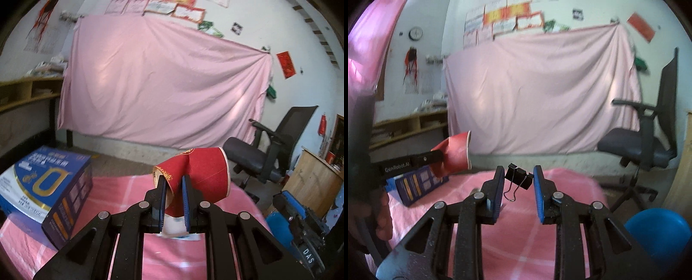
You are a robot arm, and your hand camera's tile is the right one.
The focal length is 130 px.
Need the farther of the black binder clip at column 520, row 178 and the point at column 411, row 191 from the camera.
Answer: The point at column 411, row 191
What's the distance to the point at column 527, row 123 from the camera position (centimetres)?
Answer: About 114.6 cm
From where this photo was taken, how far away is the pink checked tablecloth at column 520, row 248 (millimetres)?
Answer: About 132 mm
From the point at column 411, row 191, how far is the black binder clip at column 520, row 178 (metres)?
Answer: About 0.292 m
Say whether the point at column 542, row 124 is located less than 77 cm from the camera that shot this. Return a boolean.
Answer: False
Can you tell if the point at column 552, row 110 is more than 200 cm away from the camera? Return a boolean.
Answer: False
